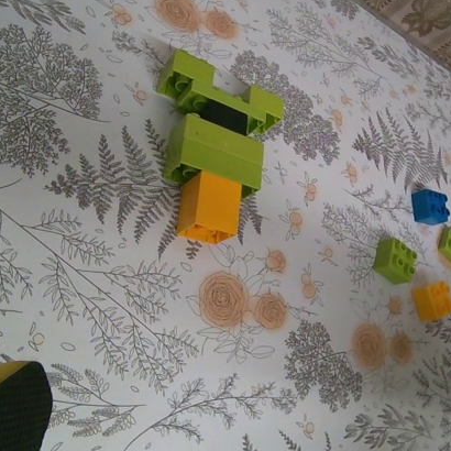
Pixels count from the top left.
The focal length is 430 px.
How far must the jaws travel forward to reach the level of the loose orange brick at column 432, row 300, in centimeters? 26.3
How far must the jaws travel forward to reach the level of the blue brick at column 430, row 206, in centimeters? 33.8
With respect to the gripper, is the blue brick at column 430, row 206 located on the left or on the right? right
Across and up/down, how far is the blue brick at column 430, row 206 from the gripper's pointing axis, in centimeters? right 18.7 and down 10.6
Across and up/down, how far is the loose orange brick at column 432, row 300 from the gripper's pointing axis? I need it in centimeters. right 17.3 and down 17.1
